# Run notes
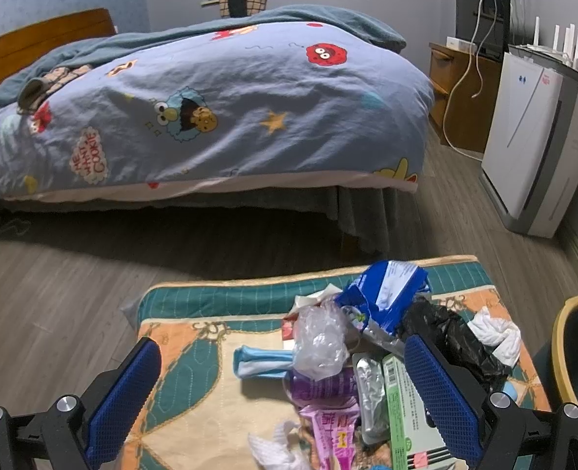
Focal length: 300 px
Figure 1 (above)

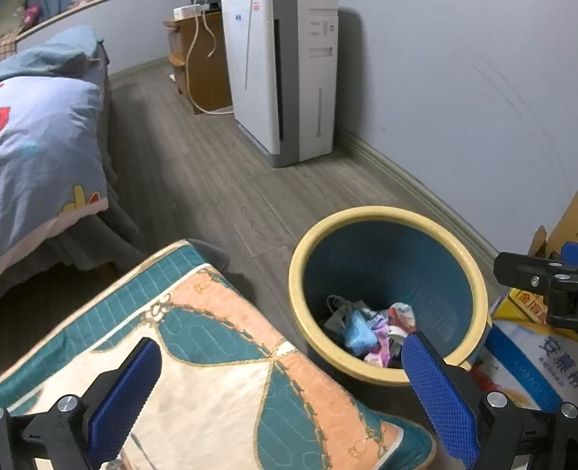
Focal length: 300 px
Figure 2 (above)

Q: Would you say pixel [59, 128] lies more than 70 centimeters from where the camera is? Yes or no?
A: no
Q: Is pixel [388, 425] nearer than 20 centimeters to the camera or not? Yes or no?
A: no
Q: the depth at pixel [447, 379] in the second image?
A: about 7.5 centimeters
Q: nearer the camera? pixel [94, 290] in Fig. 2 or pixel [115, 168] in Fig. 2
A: pixel [94, 290] in Fig. 2
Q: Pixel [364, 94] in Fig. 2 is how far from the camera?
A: about 84.6 centimeters
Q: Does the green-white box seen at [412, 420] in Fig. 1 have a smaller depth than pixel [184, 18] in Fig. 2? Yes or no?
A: yes
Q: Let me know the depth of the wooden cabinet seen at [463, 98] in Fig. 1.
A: about 112.0 centimeters
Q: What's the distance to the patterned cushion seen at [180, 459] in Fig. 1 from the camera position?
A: about 22.8 centimeters
